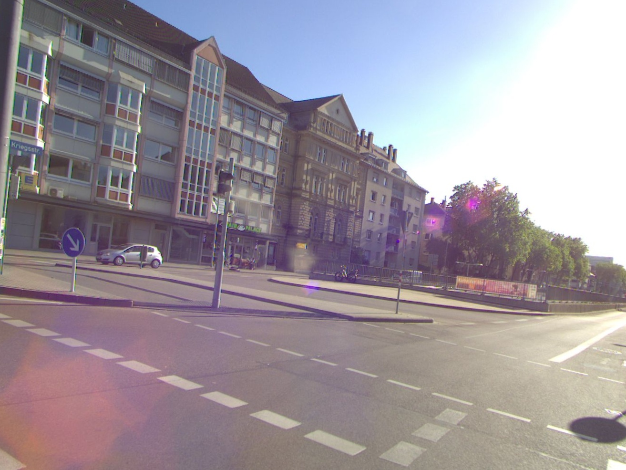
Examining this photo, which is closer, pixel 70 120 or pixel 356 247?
pixel 70 120

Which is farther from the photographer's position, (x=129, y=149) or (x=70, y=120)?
(x=129, y=149)

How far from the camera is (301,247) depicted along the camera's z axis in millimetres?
54296

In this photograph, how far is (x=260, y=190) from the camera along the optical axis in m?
49.9

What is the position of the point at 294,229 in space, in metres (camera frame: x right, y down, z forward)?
(-2.01, -0.58, 55.11)

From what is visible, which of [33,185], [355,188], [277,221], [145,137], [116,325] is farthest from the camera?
[355,188]

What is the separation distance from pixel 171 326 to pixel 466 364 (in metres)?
5.45

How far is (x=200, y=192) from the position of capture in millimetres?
43521

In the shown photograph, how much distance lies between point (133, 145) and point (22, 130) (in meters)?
7.60

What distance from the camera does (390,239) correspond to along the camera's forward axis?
75.5m

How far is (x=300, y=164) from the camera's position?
184ft

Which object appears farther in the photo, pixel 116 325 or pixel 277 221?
pixel 277 221

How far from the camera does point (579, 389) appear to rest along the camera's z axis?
731 centimetres

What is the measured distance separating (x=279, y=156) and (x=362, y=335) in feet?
150

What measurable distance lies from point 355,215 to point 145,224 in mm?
33035

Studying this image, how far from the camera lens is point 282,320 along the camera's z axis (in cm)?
1136

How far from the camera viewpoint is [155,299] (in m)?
12.0

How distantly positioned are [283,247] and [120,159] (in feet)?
72.3

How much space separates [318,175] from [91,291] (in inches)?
1839

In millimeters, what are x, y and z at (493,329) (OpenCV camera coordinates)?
(6181, 3089, 15495)

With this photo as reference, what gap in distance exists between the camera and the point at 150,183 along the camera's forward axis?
40.1 m

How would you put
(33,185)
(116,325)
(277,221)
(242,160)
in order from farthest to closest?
(277,221) → (242,160) → (33,185) → (116,325)

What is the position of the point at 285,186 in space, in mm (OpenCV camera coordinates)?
(-3090, -5308, 55528)
